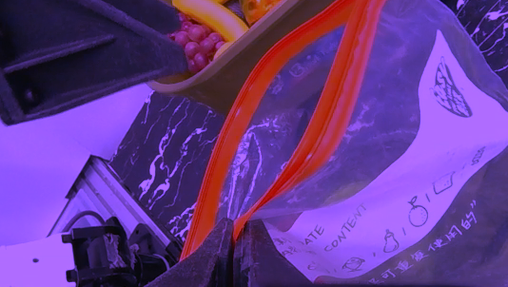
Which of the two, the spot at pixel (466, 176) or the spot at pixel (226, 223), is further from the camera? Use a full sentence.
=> Given the spot at pixel (466, 176) and the spot at pixel (226, 223), the farther one from the lens is the spot at pixel (466, 176).
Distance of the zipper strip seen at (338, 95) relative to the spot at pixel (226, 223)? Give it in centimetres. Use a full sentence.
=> Taking depth into account, the spot at pixel (226, 223) and the zipper strip seen at (338, 95) are 5.5 centimeters apart.
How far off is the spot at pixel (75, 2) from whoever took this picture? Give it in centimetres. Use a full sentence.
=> In this image, the depth of the spot at pixel (75, 2) is roughly 18.3 centimeters.
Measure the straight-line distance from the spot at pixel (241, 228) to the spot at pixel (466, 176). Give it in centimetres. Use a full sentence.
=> The segment joining the spot at pixel (241, 228) and the spot at pixel (466, 176) has a length of 9.9 centimeters.
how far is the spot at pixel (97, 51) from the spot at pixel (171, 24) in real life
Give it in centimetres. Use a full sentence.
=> The vector from the spot at pixel (171, 24) to the spot at pixel (97, 51) has a length of 10.0 centimeters.
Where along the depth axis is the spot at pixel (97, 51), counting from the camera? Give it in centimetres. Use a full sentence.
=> The spot at pixel (97, 51) lies at roughly 19.3 centimeters from the camera.
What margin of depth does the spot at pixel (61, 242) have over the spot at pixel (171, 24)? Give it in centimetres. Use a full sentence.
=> The depth offset of the spot at pixel (61, 242) relative to the spot at pixel (171, 24) is 15.6 centimeters.
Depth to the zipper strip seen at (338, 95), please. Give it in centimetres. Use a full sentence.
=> The range from the camera to the zipper strip seen at (338, 95) is 12.9 centimeters.
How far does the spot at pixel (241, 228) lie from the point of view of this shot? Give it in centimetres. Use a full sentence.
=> The distance between the lens and the spot at pixel (241, 228) is 12.8 centimeters.
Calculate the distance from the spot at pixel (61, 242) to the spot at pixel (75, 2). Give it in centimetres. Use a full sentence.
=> A straight line from the spot at pixel (61, 242) to the spot at pixel (75, 2) would be 33.4 centimeters long.
